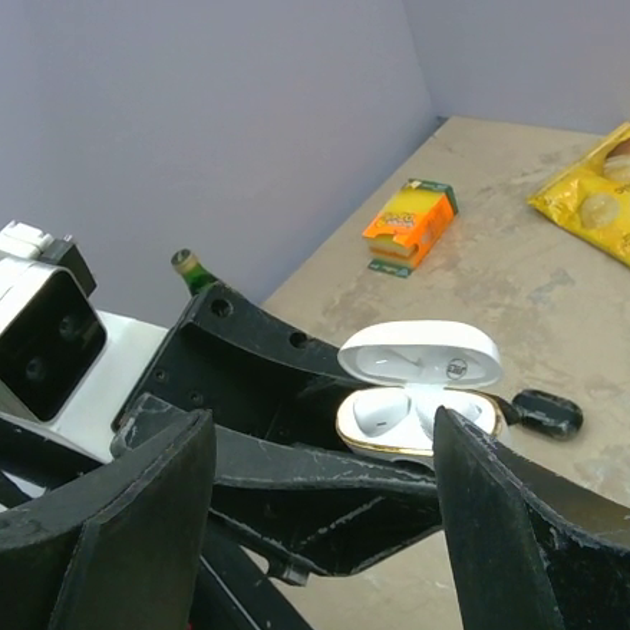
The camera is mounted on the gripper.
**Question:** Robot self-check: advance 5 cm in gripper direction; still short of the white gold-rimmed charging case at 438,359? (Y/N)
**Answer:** N

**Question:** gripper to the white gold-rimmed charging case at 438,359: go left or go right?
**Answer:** right

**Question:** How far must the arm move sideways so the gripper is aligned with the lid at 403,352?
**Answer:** right 2.5 cm

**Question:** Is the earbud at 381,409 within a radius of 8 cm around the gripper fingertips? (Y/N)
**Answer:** Y

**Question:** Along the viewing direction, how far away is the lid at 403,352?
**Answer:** 17.6 cm

